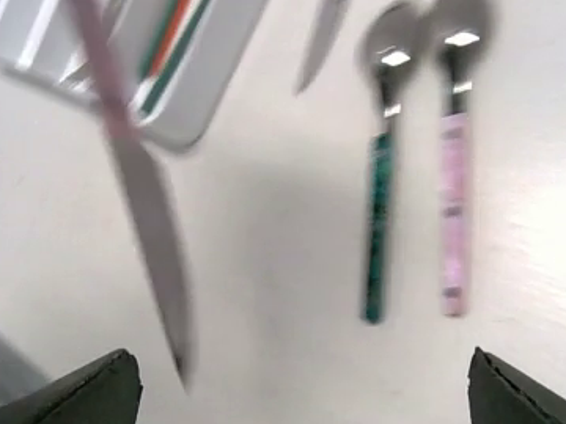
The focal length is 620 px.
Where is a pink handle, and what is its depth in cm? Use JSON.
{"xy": [456, 124], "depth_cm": 36.2}
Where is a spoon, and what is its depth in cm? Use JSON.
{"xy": [463, 13], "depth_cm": 37.0}
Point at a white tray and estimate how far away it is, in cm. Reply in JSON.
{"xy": [8, 21], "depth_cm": 62.2}
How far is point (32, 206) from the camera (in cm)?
55.7
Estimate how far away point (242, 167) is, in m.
0.441
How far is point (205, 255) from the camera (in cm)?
44.6
